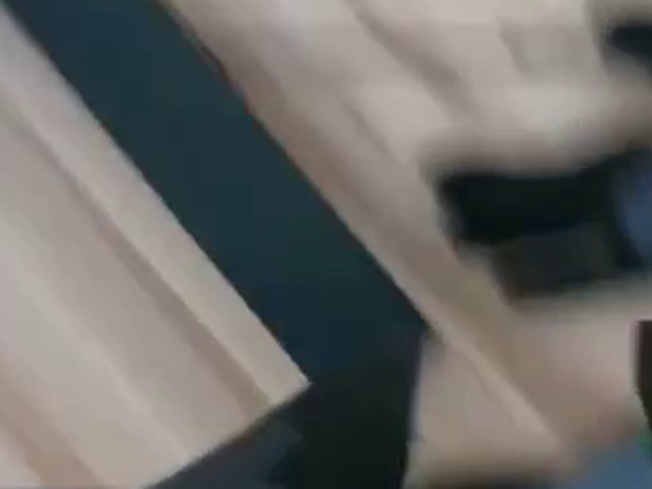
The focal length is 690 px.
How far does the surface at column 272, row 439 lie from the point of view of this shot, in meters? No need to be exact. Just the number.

0.07

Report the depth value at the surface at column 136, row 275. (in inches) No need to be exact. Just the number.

14

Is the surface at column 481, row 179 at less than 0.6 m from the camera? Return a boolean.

True

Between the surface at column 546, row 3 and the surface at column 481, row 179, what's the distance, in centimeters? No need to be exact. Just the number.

9

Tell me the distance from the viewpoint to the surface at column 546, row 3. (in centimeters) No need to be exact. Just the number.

31

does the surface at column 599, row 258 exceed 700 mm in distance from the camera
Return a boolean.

False

